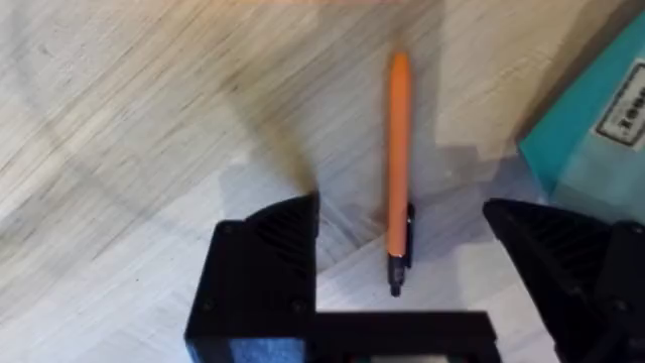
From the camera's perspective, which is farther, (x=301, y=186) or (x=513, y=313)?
(x=513, y=313)

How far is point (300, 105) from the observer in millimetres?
187

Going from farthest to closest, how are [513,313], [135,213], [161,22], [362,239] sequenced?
[513,313], [362,239], [135,213], [161,22]

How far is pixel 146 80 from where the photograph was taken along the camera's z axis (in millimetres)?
176

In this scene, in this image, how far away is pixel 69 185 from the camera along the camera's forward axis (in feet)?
0.630

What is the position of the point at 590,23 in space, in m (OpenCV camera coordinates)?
(0.136, -0.082, 0.185)

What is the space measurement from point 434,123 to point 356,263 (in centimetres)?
9.6

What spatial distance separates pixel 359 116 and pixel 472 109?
6.1 centimetres

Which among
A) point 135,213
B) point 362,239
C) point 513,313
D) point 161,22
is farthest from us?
point 513,313

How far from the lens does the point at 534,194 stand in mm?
221

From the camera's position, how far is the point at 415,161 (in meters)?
0.206

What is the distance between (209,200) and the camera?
203 mm

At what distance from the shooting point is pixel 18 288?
0.213 metres

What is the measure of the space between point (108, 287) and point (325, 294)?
0.429 feet

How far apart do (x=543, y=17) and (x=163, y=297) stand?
0.260m

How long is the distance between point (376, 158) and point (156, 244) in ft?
0.440

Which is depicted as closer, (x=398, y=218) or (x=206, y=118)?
(x=206, y=118)

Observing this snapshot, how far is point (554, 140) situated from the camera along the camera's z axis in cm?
18.6

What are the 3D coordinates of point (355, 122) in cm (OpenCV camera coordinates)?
(1.9, -3.3, 19.4)

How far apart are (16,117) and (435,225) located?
229mm

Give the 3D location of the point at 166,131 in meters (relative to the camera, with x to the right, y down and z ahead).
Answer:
(-0.078, -0.027, 0.186)

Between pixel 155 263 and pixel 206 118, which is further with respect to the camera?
pixel 155 263

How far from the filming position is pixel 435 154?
0.205 metres
